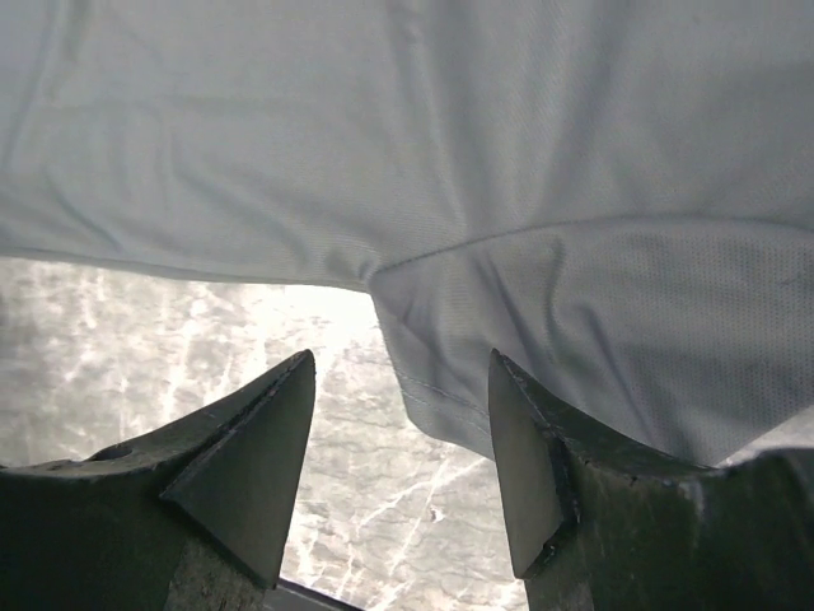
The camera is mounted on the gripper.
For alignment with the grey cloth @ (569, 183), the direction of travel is right.
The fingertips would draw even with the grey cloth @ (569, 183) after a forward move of 2.7 inches.
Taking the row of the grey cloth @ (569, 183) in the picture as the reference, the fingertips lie below it.
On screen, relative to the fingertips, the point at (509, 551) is lower.
